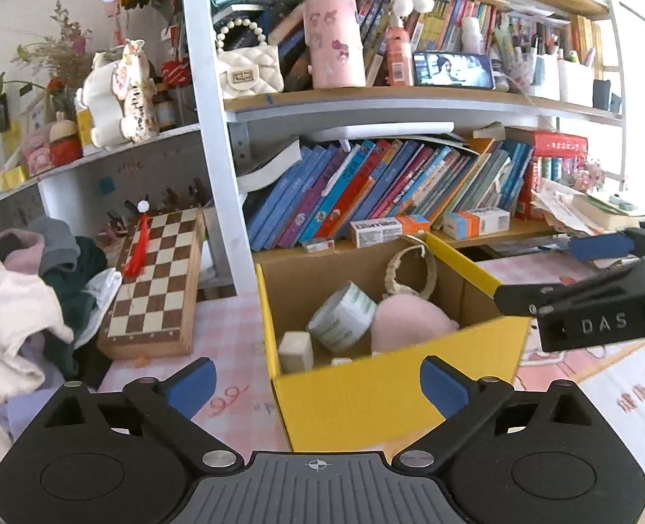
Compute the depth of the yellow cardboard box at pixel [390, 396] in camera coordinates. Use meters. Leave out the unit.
0.256
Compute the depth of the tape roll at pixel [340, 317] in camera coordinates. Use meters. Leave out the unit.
0.374
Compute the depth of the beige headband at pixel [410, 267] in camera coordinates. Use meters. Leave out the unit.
0.460
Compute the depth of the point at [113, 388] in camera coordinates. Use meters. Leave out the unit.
0.378
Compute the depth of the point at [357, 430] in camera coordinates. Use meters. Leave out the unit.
0.267
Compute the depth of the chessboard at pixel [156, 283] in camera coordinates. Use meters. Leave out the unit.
0.472
